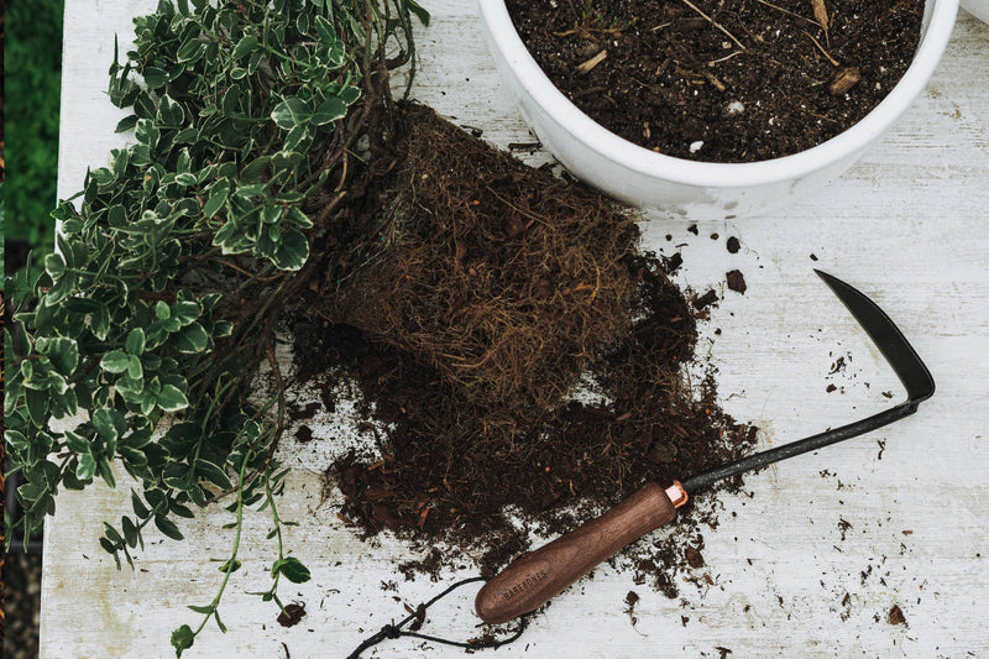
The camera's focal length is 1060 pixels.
I'm wondering how far the walnut wood handle @ column 575, row 555 is from pixel column 40, row 228.
(A) 41.5 cm (B) 23.3 cm (C) 13.1 cm
Answer:
A
Determine whether the walnut wood handle @ column 575, row 555 is positioned farther from the camera than pixel column 40, row 228.
(A) No (B) Yes
Answer:
A
pixel column 696, row 241 further than 100 cm from cam
(A) Yes (B) No
Answer:
B
Report the depth value at pixel column 338, row 338.
(A) 57.8 cm (B) 105.1 cm
Answer:
A
what is distance of pixel column 90, row 68 to the camera
(A) 36.5 cm (B) 22.6 cm (C) 58.9 cm (D) 95.0 cm
Answer:
C
